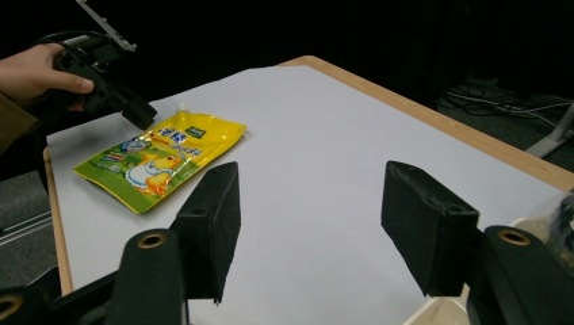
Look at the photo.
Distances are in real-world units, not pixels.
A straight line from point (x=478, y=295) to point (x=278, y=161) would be 356 millimetres long.
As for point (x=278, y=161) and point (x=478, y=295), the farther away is point (x=278, y=161).
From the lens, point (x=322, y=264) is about 296 millimetres away.
